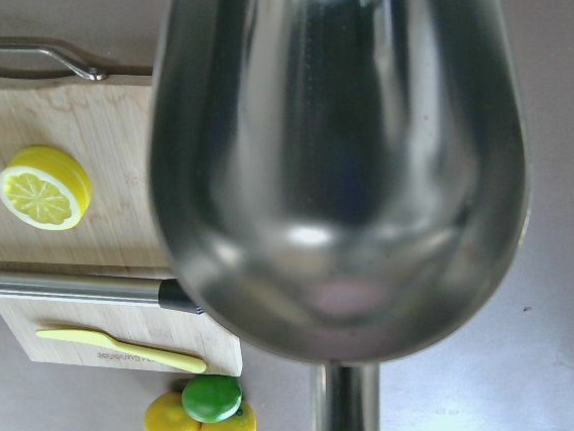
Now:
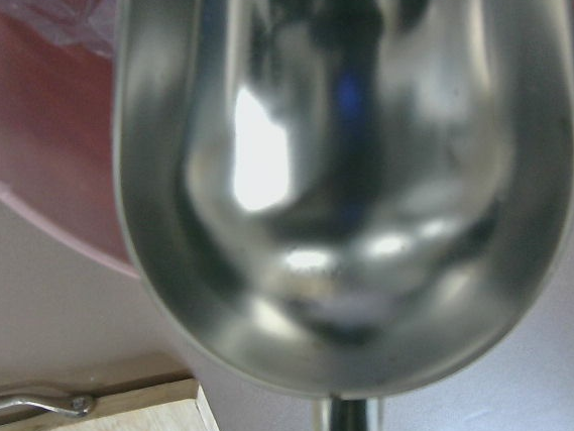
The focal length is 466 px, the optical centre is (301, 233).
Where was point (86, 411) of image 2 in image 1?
[99, 78]
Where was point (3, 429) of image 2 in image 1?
[27, 80]
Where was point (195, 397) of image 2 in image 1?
hidden
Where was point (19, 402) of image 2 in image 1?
[44, 52]
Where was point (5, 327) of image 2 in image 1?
out of view
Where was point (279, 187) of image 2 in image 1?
out of view
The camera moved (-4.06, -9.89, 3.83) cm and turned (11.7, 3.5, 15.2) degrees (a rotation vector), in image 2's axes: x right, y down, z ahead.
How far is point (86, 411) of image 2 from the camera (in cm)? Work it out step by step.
Match in image 1: (99, 78)
Lens distortion: small
Without the rotation = (99, 78) rotated by (-11.7, -3.5, -15.2) degrees = (51, 235)
Disparity in y = 235 - 411 = -176 px
Pixels from centre = 235 - 233 = 2 px
Depth = (focal length * move down - pixels from centre * move ahead) / disparity = (466 * (-9.89) - 2 * 3.83) / (-176) = (-4608.74 - 7.66) / (-176) = -4616.4 / (-176) = 26.2 cm
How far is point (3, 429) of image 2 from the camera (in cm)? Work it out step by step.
Match in image 1: (27, 80)
Lens distortion: small
Without the rotation = (27, 80) rotated by (-11.7, -3.5, -15.2) degrees = (-22, 255)
Disparity in y = 255 - 429 = -174 px
Pixels from centre = 255 - 233 = 22 px
Depth = (focal length * move down - pixels from centre * move ahead) / disparity = (466 * (-9.89) - 22 * 3.83) / (-174) = (-4608.74 - 84.26) / (-174) = -4693 / (-174) = 27.0 cm
